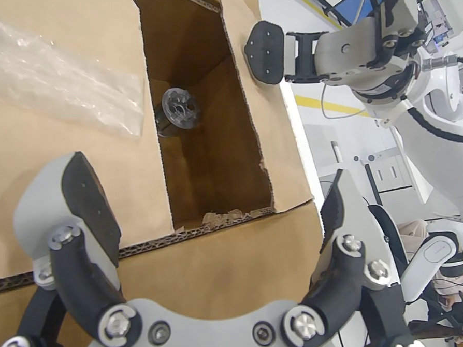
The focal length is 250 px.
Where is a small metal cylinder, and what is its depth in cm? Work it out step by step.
Pixel: (178, 112)
Edge pixels: (166, 91), (182, 129)
Span in the image = √((182 − 166)² + (129 − 91)²) = 41 px
Actual span ≈ 5.4 cm
Depth = focal length × actual span / span in the image = 250 × 5.4 / 41 = 32.9 cm
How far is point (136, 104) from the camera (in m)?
0.17
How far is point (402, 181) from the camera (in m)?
2.53
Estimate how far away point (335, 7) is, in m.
3.37
